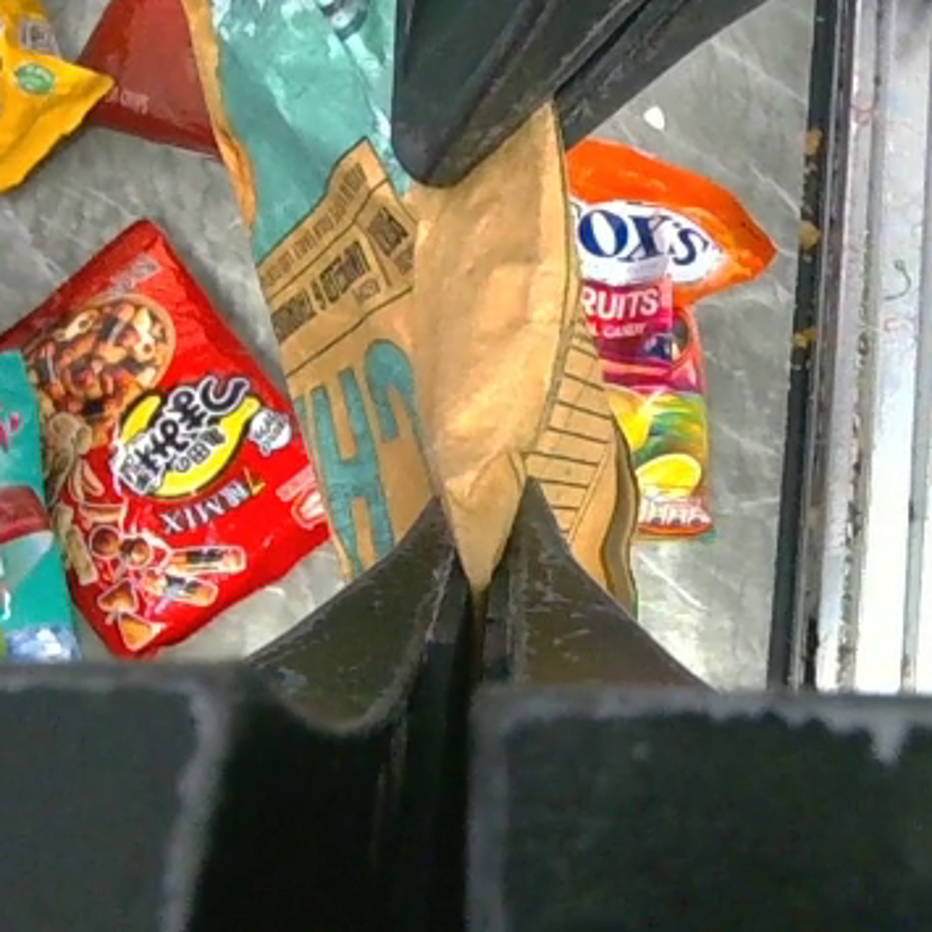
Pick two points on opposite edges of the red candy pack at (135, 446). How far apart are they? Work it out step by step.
Real size ≈ 8.7 cm
Endpoints: (49, 501), (257, 369)
Size in pixels = sqrt((257 - 49)^2 + (501 - 369)^2) = 246 px
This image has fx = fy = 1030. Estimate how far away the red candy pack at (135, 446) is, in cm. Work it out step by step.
Depth = focal length * real size / size in pixels = 1030 * 8.7 / 246 = 36.4 cm
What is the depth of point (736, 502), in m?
0.443
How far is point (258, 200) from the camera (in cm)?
16.6
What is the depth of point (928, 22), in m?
0.495
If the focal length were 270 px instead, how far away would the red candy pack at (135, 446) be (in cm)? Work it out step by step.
Depth = focal length * real size / size in pixels = 270 * 8.7 / 246 = 9.5 cm
